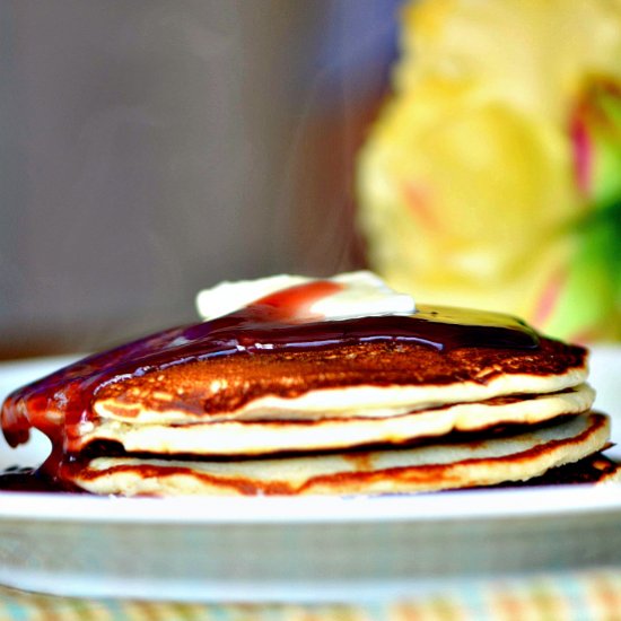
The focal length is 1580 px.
> Measure the straight-line distance from pixel (422, 340) to the pat of butter seen at (328, 306). (in centimetres)
2.9
> is pixel (422, 340) closer than 20cm to the camera
No
> How far apart are the top pancake seen at (337, 382) and the stack of pancakes seen at (346, 420) in real space, point to point, in centimetres?
0.8
